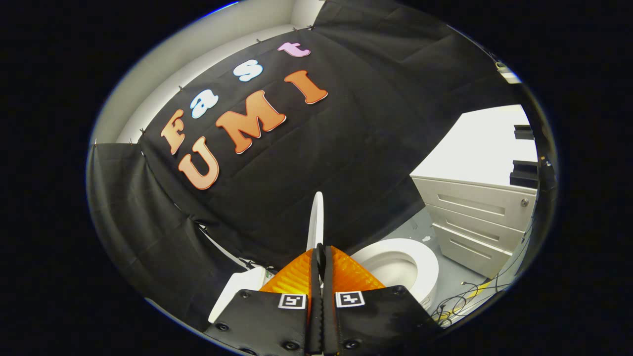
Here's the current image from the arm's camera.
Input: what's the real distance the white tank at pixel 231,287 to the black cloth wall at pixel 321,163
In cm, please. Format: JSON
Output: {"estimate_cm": 89.8}
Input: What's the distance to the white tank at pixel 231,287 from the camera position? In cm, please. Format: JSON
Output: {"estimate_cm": 44.3}
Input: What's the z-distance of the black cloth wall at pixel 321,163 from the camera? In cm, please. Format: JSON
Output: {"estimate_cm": 98.4}
